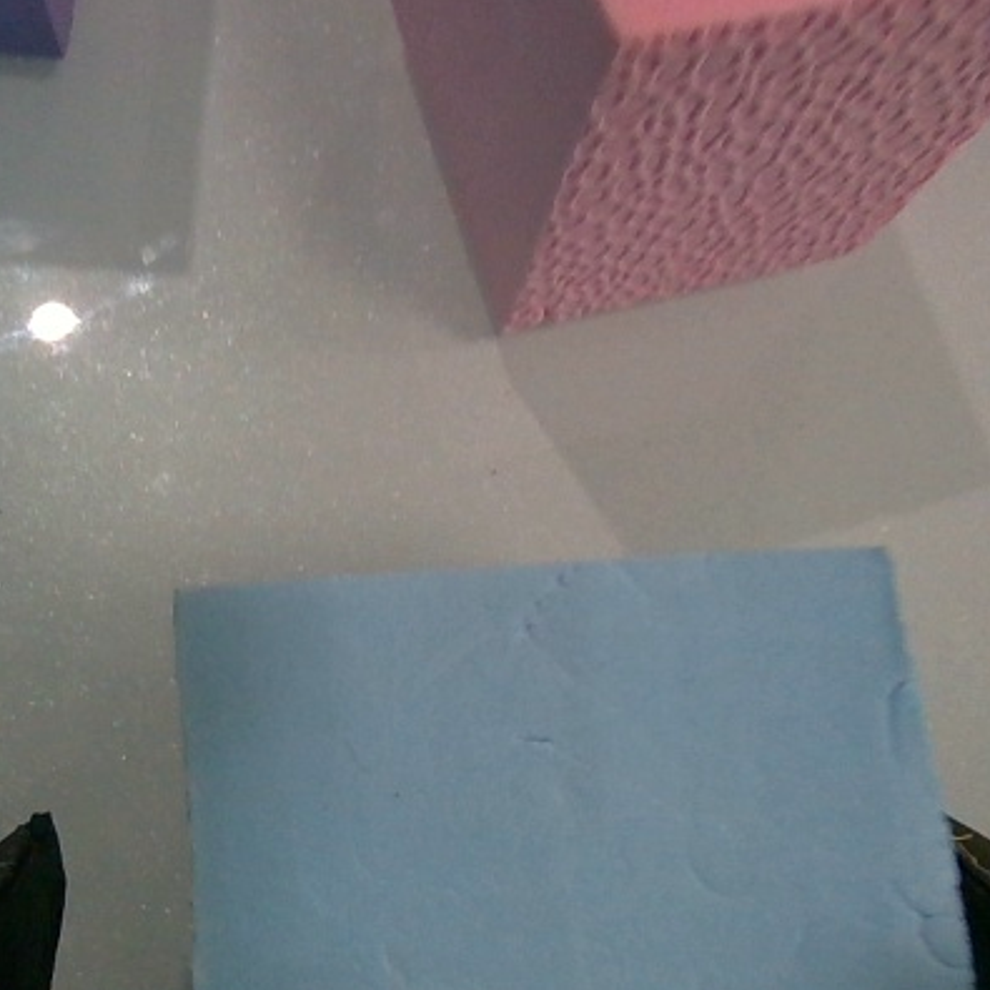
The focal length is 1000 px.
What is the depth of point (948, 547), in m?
0.146
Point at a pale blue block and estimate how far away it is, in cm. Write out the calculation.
Pixel: (567, 855)
Edges: (195, 901), (956, 863)
Size in pixels = sqrt((956 - 195)**2 + (901 - 863)**2) = 762 px
Real size ~ 5.7 cm
Depth = focal length * real size / size in pixels = 1000 * 5.7 / 762 = 7.5 cm
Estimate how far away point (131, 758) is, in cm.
13.4
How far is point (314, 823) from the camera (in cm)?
7.3
